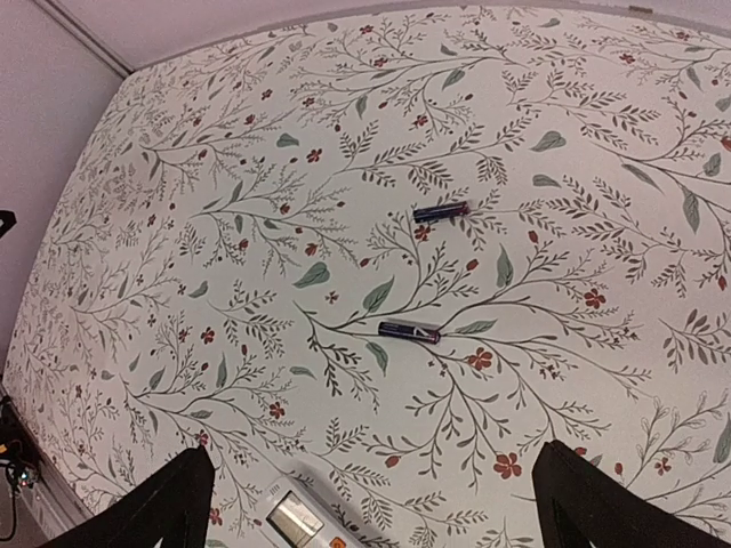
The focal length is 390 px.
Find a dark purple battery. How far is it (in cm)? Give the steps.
Pixel: (386, 330)
Edge pixels: (378, 327), (440, 337)
Apparent span = sqrt((440 - 378)^2 + (337 - 327)^2) = 63 px
Real span: about 4.6 cm
Depth = focal length * real span / apparent span = 390 * 4.6 / 63 = 28.5 cm
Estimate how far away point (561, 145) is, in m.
0.280
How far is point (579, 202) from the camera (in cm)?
26.1
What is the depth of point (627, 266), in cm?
23.4
